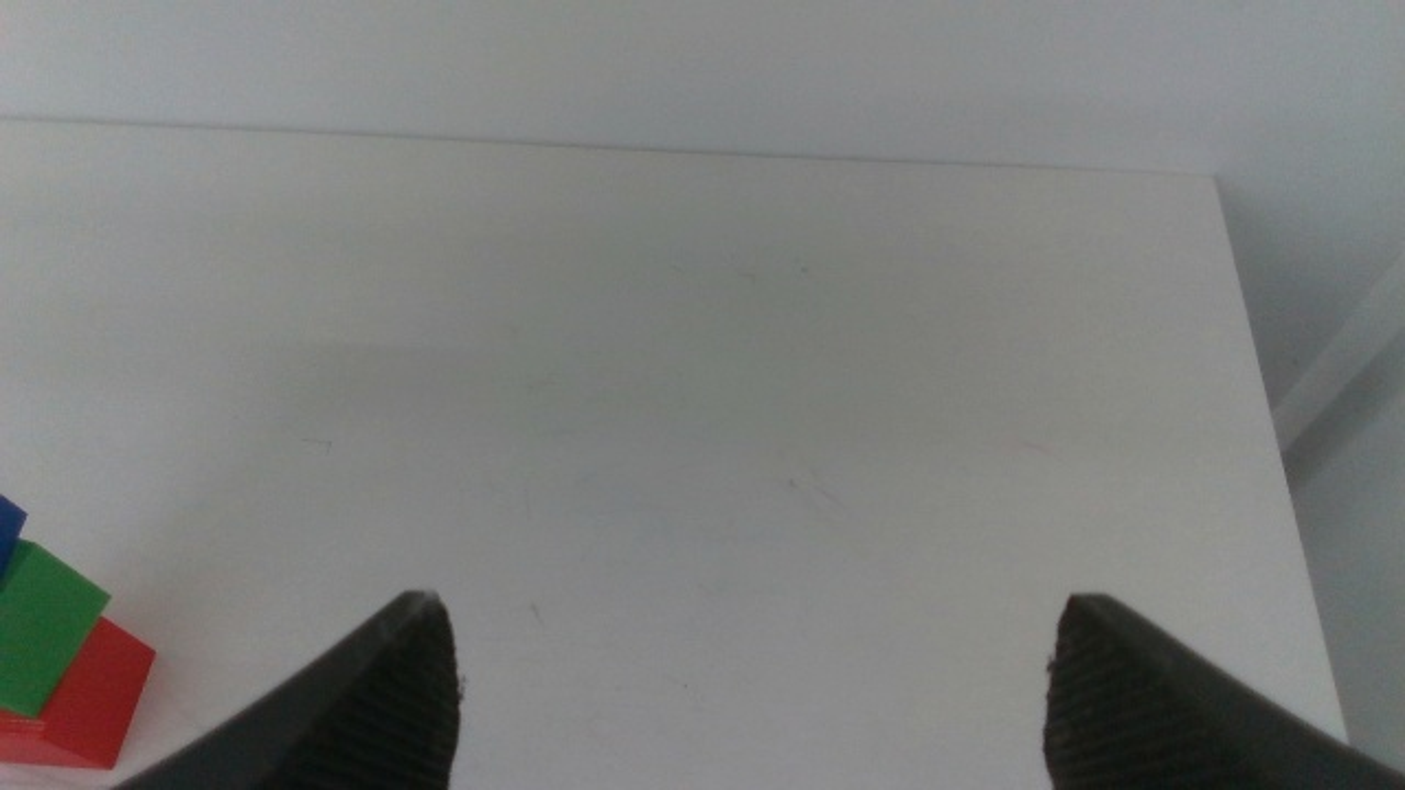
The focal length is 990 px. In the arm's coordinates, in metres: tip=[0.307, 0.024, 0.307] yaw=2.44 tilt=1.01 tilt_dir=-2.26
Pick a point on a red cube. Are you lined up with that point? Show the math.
Red cube: at (86, 701)
Spot straight below the gripper: below the picture
Gap right in the picture ≈ -0.249 m
Gap up in the picture ≈ 0.095 m
Picture right, in the arm's axes = (cos(yaw), sin(yaw)) = (cos(2.44), sin(2.44)) = (-0.764, 0.645)
Picture up, in the arm's axes = (-sin(yaw), cos(yaw)) = (-0.645, -0.764)
Move = gap right × picture right + gap up × picture up = -0.249 × (-0.764, 0.645) + 0.095 × (-0.645, -0.764) = (0.129, -0.233) m
Target = tip + move = (0.307, 0.024) + (0.129, -0.233) = (0.436, -0.209) m
Length of the move = √(0.129² + (-0.233)²) = 0.266 m
Lined up (within 0.02 m)? 0.266 ≥ 0.02, so no
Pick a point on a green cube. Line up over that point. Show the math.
Green cube: at (45, 626)
Spot straight below the gripper: below the picture
Gap right in the picture ≈ -0.245 m
Gap up in the picture ≈ 0.104 m
Picture right, in the arm's axes = (cos(yaw), sin(yaw)) = (cos(2.44), sin(2.44)) = (-0.764, 0.645)
Picture up, in the arm's axes = (-sin(yaw), cos(yaw)) = (-0.645, -0.764)
Move = gap right × picture right + gap up × picture up = -0.245 × (-0.764, 0.645) + 0.104 × (-0.645, -0.764) = (0.120, -0.237) m
Target = tip + move = (0.307, 0.024) + (0.120, -0.237) = (0.427, -0.213) m
Length of the move = √(0.120² + (-0.237)²) = 0.266 m
Already lined up (within 0.02 m)? 0.266 ≥ 0.02, so no
